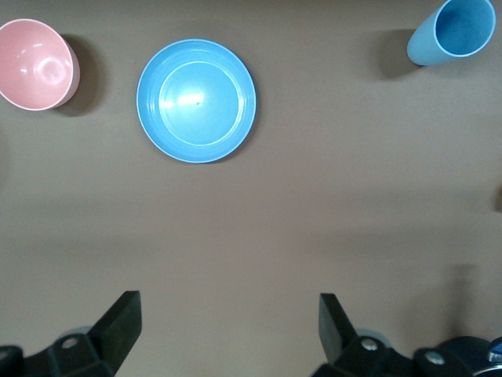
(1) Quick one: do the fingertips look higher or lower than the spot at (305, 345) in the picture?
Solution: higher
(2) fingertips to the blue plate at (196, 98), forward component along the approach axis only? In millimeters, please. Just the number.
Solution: 374
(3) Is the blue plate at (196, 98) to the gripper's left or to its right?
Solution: left
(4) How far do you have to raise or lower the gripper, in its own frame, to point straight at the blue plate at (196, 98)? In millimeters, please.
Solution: up: 172
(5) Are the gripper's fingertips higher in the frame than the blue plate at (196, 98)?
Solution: no
